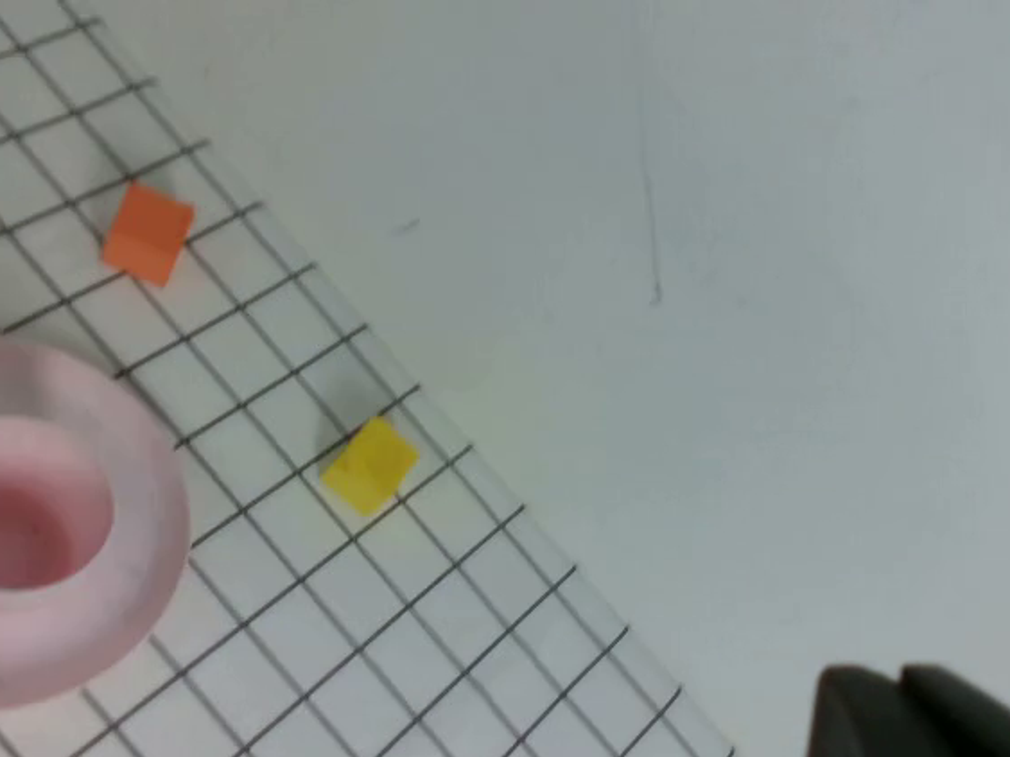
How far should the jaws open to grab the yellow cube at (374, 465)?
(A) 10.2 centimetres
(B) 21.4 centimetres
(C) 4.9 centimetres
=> C
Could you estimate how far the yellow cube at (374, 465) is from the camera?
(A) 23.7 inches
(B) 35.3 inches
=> A
